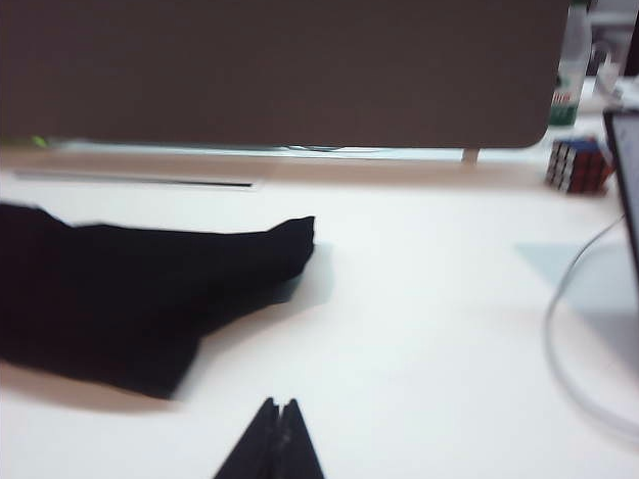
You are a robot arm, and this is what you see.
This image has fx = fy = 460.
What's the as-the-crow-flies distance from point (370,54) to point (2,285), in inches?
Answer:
About 20.4 inches
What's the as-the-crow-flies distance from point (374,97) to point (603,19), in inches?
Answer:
About 115.9 inches
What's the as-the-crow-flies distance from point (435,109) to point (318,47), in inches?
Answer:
About 7.5 inches
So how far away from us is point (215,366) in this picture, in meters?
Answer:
About 0.343 meters
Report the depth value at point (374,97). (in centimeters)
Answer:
About 68.3 centimeters
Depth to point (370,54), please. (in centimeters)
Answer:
About 65.1 centimeters
